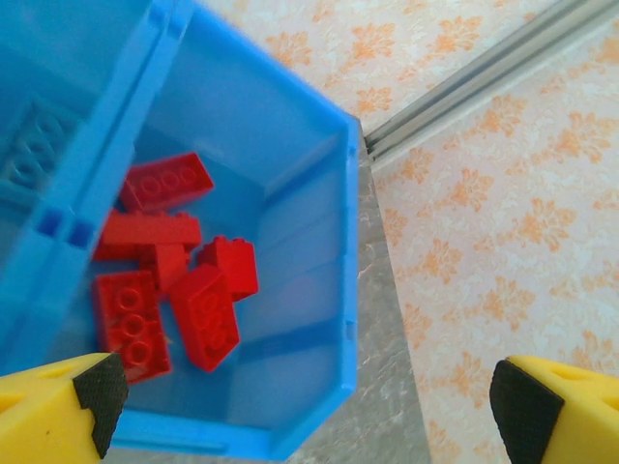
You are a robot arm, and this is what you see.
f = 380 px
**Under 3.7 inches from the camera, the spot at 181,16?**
Nope

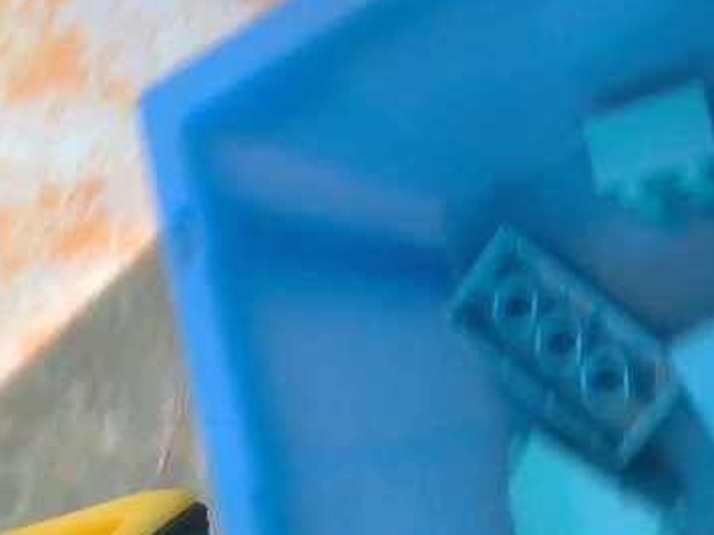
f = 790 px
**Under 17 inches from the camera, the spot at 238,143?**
Yep

